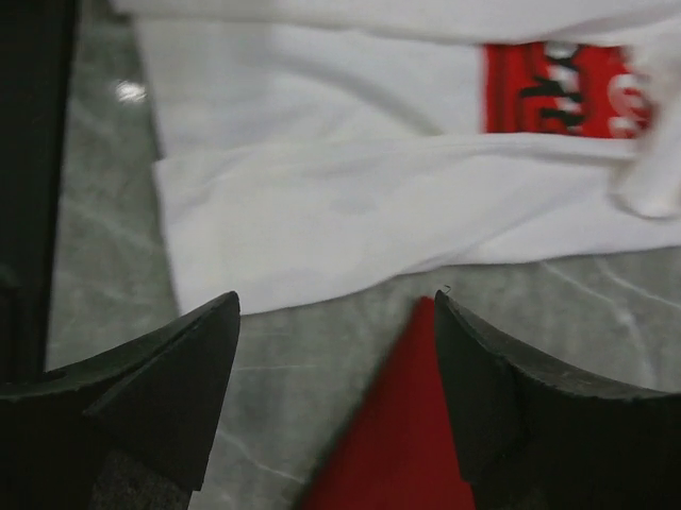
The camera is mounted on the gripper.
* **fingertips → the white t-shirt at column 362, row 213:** 14.0 cm.
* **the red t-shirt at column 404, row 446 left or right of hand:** Right.
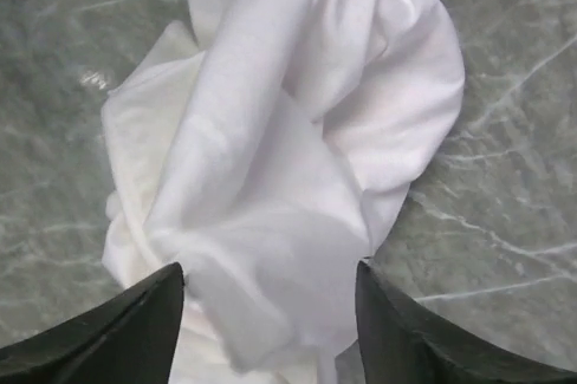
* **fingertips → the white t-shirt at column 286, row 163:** 11.0 cm.
